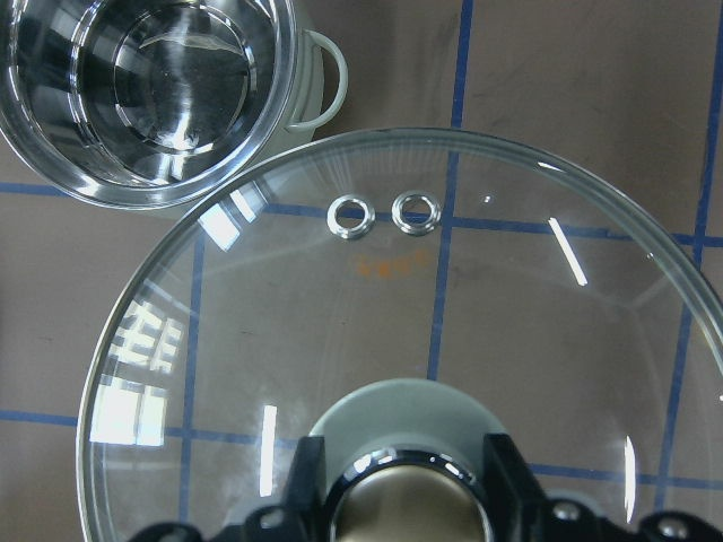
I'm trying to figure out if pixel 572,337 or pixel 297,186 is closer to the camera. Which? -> pixel 297,186
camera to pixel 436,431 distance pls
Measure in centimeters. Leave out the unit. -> 15.2
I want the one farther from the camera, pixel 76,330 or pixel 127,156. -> pixel 76,330
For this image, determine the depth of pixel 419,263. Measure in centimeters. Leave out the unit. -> 50.8
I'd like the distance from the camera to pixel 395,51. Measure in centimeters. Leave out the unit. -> 49.3
